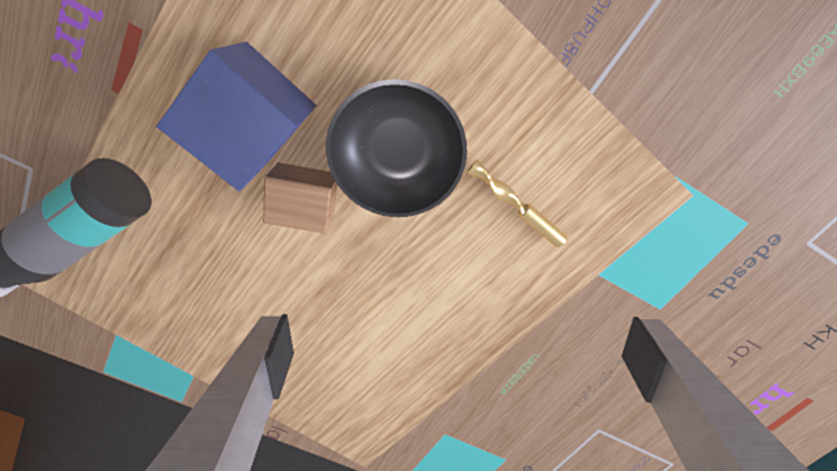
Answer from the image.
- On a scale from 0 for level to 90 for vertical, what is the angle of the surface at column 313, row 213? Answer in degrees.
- About 0 degrees
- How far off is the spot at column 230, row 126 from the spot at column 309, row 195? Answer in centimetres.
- About 7cm
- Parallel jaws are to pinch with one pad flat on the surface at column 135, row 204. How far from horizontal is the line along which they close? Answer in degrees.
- About 0 degrees
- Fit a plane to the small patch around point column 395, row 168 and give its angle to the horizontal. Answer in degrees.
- About 0 degrees
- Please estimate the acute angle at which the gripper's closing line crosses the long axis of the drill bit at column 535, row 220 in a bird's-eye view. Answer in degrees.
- About 40 degrees
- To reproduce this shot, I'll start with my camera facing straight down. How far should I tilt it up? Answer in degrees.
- About 27 degrees
